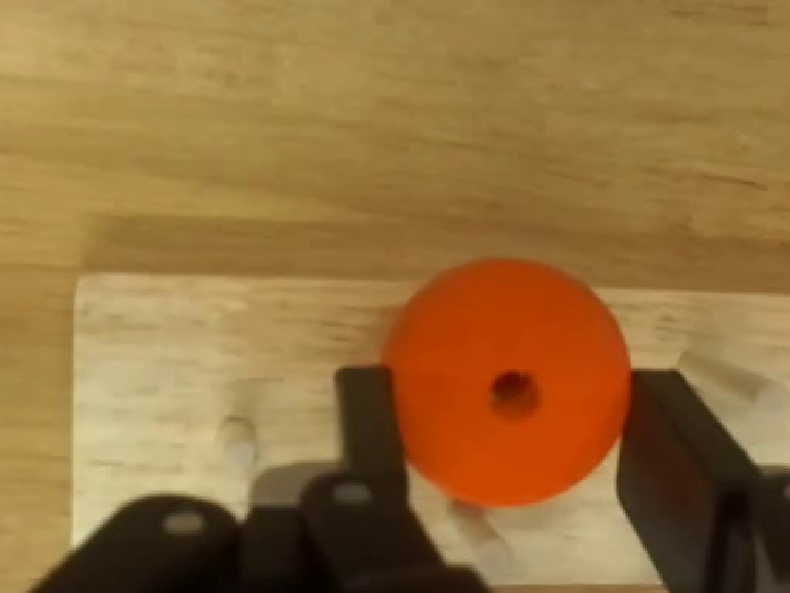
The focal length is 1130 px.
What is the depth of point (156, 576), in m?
0.109
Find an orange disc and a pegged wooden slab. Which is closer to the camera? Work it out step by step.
Orange disc: pixel (506, 348), depth: about 16.3 cm
Pegged wooden slab: pixel (205, 351), depth: about 18.6 cm
Depths: 16.3 < 18.6
Closer to the camera: orange disc
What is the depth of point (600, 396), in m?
0.163
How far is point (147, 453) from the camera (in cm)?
18.8
